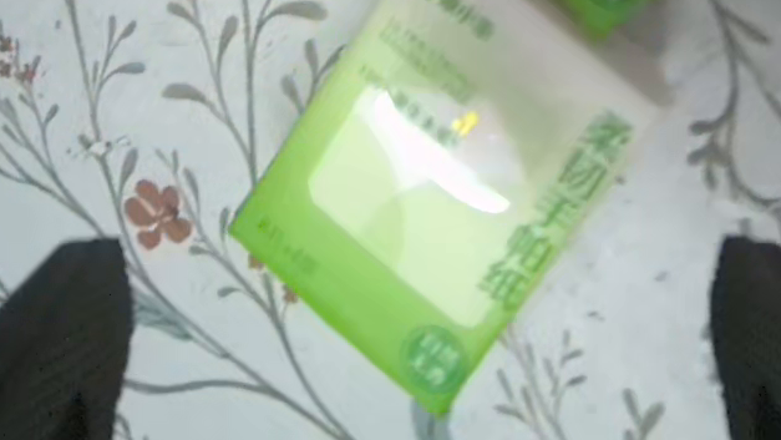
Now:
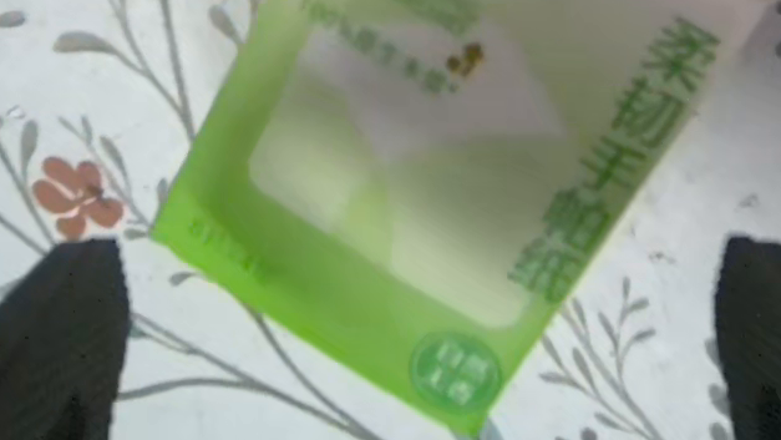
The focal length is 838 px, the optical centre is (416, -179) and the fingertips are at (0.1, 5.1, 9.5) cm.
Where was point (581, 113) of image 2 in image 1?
[538, 169]
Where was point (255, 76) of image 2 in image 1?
[321, 119]
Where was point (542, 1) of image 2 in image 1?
[519, 87]
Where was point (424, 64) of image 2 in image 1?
[437, 121]
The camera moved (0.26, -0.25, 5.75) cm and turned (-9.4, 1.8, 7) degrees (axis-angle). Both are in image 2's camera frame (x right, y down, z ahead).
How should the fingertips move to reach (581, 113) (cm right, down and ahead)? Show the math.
Match in image 1: (538, 169)
Lens distortion: small, but non-square pixels can throw off triangulation
Depth: about 10.1 cm
Right of the camera: about 2.0 cm
Down from the camera: about 3.3 cm
Offset = (right, down, depth) - fingertips = (2.0, 3.3, 10.1) - (0.1, 5.1, 9.5) = (1.9, -1.8, 0.6) cm
Is that point where the fingertips would close? maybe
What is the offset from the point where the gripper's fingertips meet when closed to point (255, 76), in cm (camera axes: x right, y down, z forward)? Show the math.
Match in image 1: (321, 119)
Lens distortion: small, but non-square pixels can throw off triangulation
Depth: about 10.8 cm
Right of the camera: about -2.1 cm
Down from the camera: about 3.1 cm
Offset = (right, down, depth) - fingertips = (-2.1, 3.1, 10.8) - (0.1, 5.1, 9.5) = (-2.2, -2.0, 1.3) cm
Is that point where the fingertips would close? no
